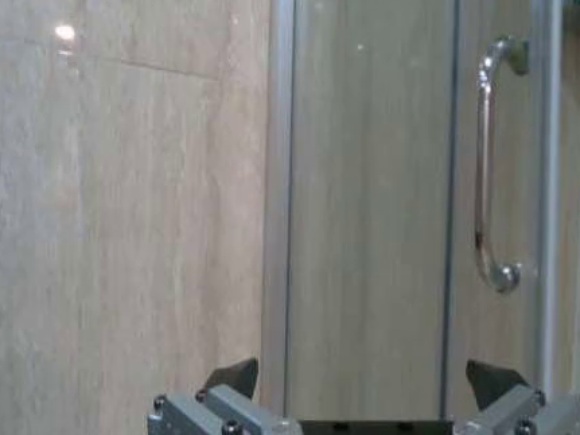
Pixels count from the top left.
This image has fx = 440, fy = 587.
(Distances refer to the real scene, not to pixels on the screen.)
- Give an estimate of the distance between the spot at pixel (63, 369) and the spot at pixel (82, 366). Reply in plain English.
- About 2.2 centimetres.
- How long would a straight line from the spot at pixel (564, 411) to the spot at pixel (238, 120) be? Reply in plain English.
- ~60.8 centimetres
- depth from camera for the spot at pixel (65, 344)
Reply in plain English.
- The spot at pixel (65, 344) sits about 62.3 centimetres away.
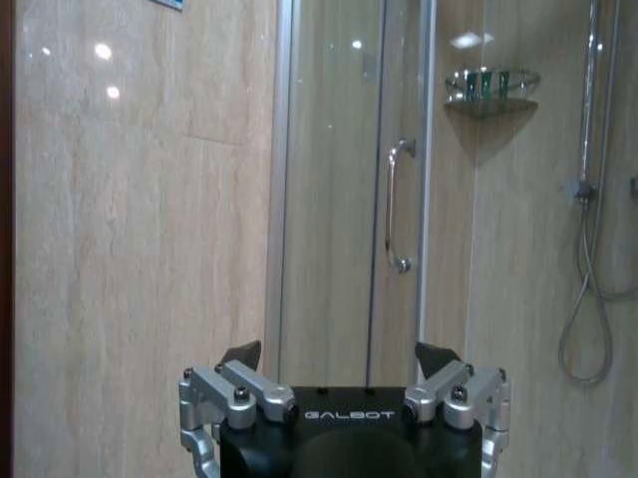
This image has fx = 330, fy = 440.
- Give an estimate of the distance between the spot at pixel (47, 183) and the spot at pixel (159, 408). Reply in plain English.
- About 42.1 centimetres.
- How long would a straight line from the spot at pixel (419, 100) to the spot at pixel (514, 197) be? Reply in plain English.
- ~83.0 centimetres
- depth from camera for the spot at pixel (514, 197)
Reply in plain English.
- The spot at pixel (514, 197) sits about 114.2 centimetres away.
